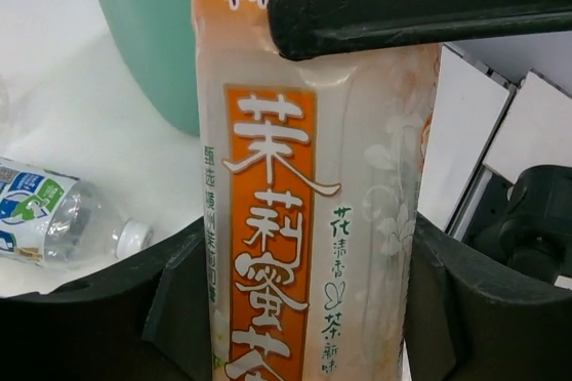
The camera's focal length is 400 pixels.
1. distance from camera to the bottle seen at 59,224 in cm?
Roughly 27.8 cm.
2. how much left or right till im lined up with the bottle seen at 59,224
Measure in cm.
It comes to 18.3 cm to the left.
